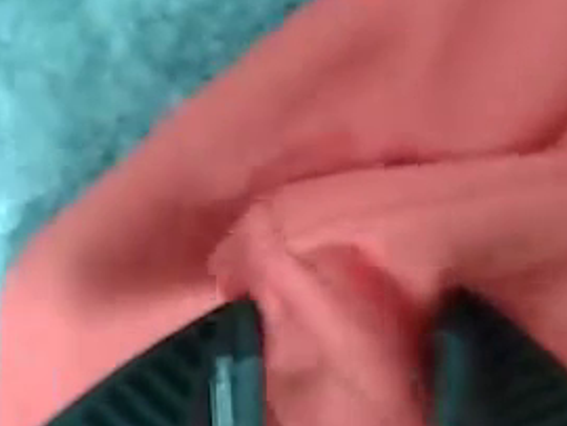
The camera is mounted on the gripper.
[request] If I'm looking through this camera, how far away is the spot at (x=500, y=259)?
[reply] 12.0 cm
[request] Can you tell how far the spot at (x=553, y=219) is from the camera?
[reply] 11.6 cm
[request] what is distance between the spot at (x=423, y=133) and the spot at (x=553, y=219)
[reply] 2.0 cm
